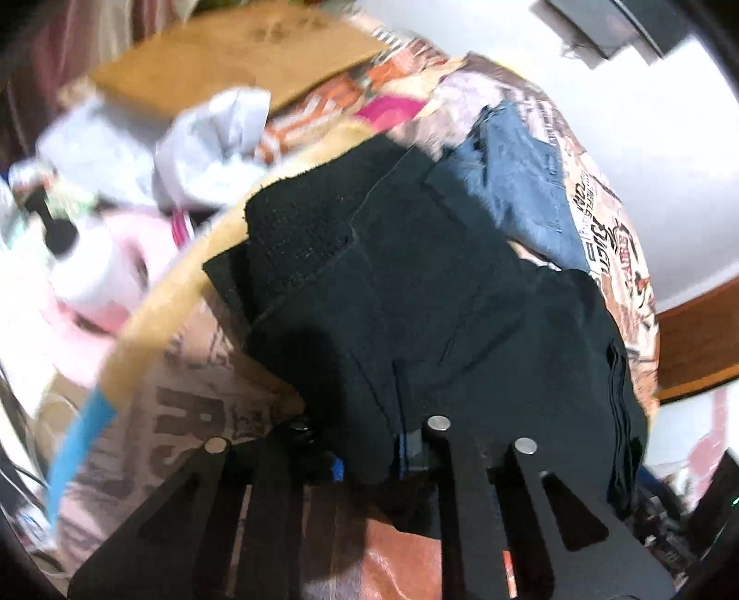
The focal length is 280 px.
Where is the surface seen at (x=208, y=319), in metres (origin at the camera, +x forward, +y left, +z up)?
(0.099, 0.064, -0.009)

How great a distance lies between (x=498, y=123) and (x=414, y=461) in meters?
0.46

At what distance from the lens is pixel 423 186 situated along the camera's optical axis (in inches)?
6.12

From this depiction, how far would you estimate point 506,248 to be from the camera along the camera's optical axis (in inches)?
7.49

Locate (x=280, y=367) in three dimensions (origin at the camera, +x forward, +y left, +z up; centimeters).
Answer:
(9.1, 3.1, -2.4)

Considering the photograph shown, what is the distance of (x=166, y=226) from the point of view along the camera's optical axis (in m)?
0.21

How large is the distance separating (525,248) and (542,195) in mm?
125

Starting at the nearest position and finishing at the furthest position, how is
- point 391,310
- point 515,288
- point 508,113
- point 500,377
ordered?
point 391,310 < point 500,377 < point 515,288 < point 508,113

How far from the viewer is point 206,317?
0.10 metres

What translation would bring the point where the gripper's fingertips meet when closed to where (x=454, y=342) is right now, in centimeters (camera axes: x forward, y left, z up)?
(2.9, -4.9, 0.8)

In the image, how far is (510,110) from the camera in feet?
1.21

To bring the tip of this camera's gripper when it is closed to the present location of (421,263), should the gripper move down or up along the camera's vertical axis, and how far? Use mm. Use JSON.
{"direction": "up", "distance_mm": 53}

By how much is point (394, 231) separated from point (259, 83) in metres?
0.29

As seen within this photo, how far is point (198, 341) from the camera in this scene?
0.310 feet

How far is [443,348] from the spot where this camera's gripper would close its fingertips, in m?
0.05

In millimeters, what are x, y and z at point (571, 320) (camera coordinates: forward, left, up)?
(198, -170, -19)

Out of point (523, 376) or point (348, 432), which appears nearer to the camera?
point (348, 432)

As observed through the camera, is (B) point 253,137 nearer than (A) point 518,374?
No

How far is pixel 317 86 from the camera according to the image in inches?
12.29

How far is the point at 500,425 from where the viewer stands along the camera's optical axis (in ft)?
0.46

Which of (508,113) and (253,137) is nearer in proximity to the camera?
(253,137)

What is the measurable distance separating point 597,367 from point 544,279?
0.09 metres

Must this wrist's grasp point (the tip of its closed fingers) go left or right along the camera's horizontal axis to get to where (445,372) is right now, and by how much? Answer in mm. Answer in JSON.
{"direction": "right", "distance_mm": 42}

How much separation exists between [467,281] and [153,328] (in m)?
0.17

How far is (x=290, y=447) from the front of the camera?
0.07 meters

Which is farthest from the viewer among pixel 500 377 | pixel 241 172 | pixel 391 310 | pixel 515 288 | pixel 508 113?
pixel 508 113

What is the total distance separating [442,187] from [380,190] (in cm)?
4.9
